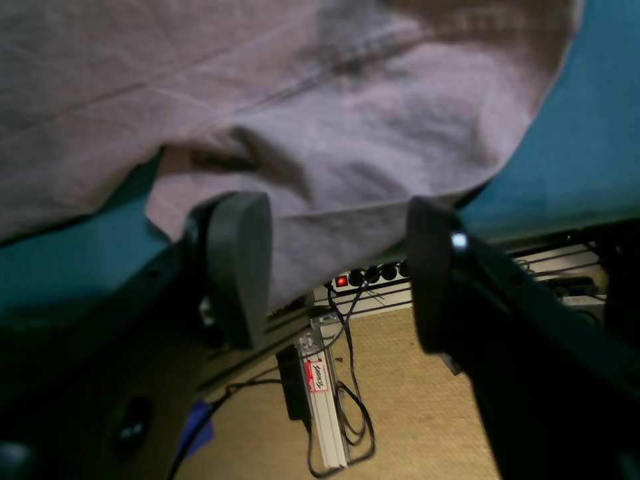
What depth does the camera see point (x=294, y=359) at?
92.6 cm.
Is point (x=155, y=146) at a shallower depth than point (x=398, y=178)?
No.
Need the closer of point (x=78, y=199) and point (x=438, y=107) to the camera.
Point (x=438, y=107).
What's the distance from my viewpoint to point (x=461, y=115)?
16.9 cm.
